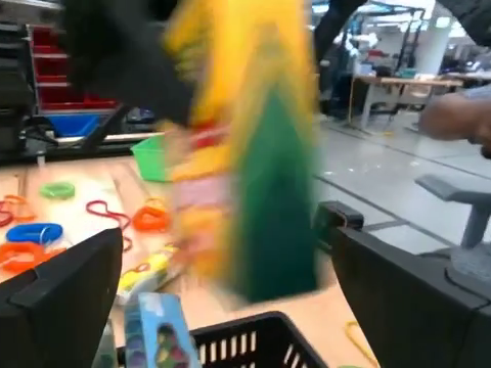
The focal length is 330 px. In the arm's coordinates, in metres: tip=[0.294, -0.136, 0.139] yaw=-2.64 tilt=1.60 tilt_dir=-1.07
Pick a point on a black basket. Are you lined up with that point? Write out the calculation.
Black basket: pixel (260, 341)
Going straight down, the gripper lands: below the image
Gap right in the image ≈ 0.031 m
Gap up in the image ≈ 0.074 m
Image right, in the arm's axes = (cos(yaw), sin(yaw)) = (cos(-2.64), sin(-2.64)) = (-0.877, -0.481)
Image up, in the arm's axes = (-sin(yaw), cos(yaw)) = (0.481, -0.877)
Move = gap right · image right + gap up · image up = 0.031 · (-0.877, -0.481) + 0.074 · (0.481, -0.877) = (0.008, -0.080) m
Target = tip + move = (0.294, -0.136) + (0.008, -0.080) = (0.302, -0.216) m
Length of the move = √(0.008² + (-0.080)²) = 0.080 m
Lined up (within 0.02 m)? 0.080 ≥ 0.02, so no
